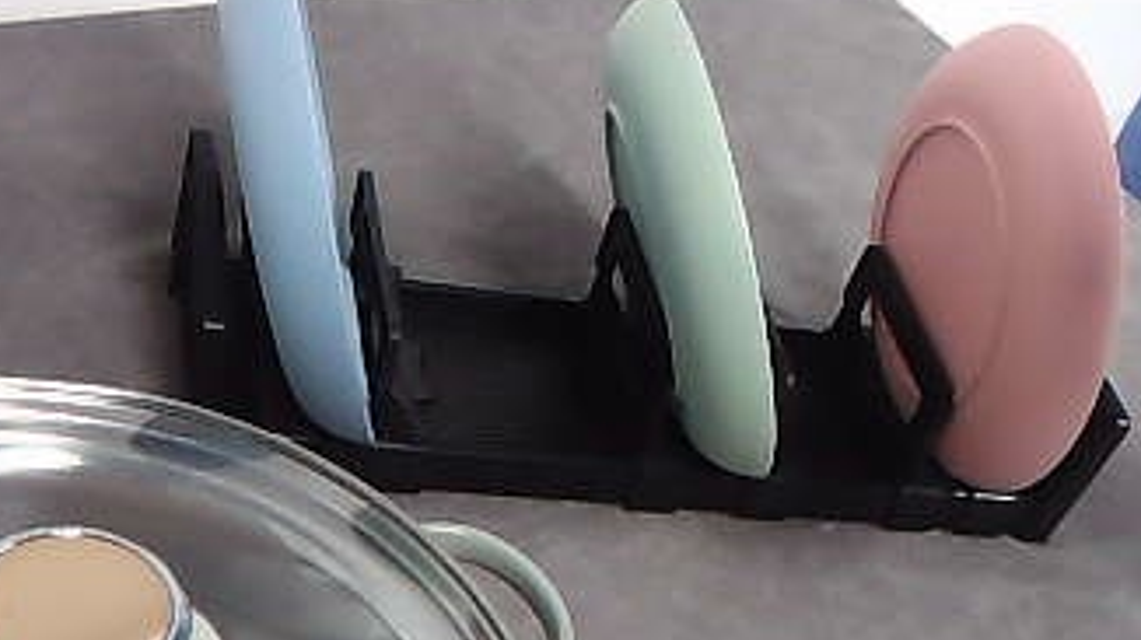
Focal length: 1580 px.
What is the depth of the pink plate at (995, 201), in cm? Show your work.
Actual size ≈ 19.3 cm
Opposite edges: (999, 29), (999, 487)
Size in the image = 487 - 29 = 458 px
Depth = focal length × actual size / size in the image = 1580 × 19.3 / 458 = 66.6 cm
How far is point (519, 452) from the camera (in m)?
0.656
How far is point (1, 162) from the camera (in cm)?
71.1
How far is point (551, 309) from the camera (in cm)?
73.5
